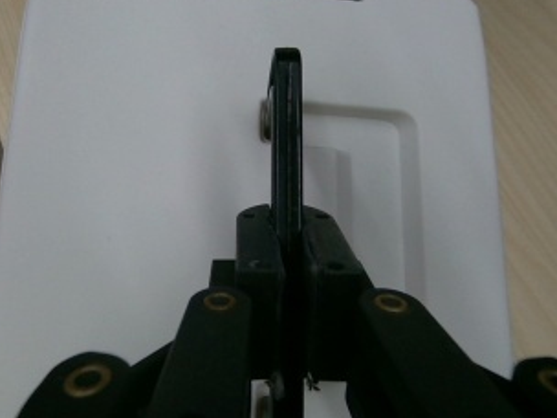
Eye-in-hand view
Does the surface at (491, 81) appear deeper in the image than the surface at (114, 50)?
Yes
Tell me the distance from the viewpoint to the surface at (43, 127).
The z-distance from the camera to the surface at (43, 127) is 123 mm.
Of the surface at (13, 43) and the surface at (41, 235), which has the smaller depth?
Of the surface at (13, 43) and the surface at (41, 235), the shallower in depth is the surface at (41, 235).
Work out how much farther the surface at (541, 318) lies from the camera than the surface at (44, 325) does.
The range offset of the surface at (541, 318) beyond the surface at (44, 325) is 138 mm.
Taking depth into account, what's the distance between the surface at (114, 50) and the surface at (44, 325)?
The distance of the surface at (114, 50) from the surface at (44, 325) is about 93 mm.
